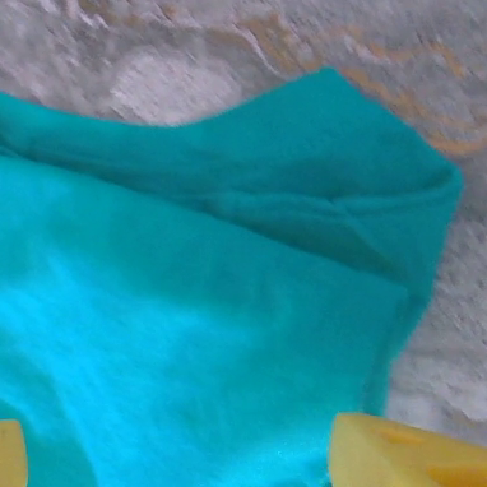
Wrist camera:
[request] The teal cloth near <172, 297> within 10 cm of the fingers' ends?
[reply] Yes.
